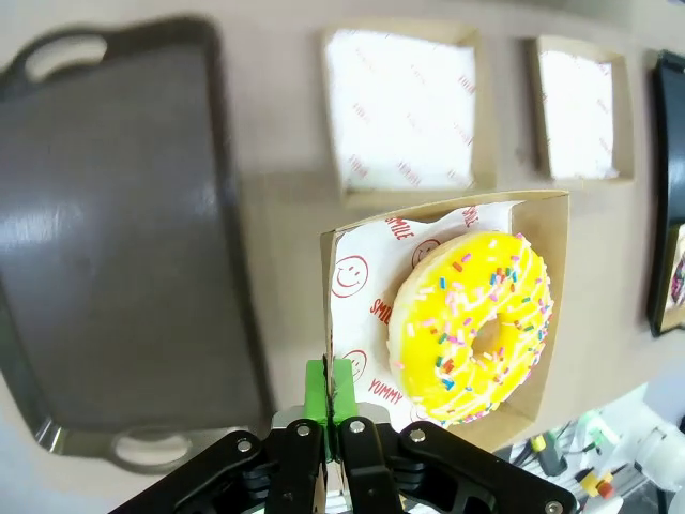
**Is the spot at <301, 398> at less than 30 in from the camera?**
Yes

**Let me know how far beyond the spot at <472, 41> the spot at <635, 499> sits along the viewing direction. (in inches)**
74.3

**Depth comparison between the spot at <352, 56> and the spot at <275, 483>: which is farther?**
spot at <352, 56>

**How far from the camera would you say the spot at <186, 486> is in inches?**
3.0

**What's the depth to the spot at <640, 247> in inches?**
15.2

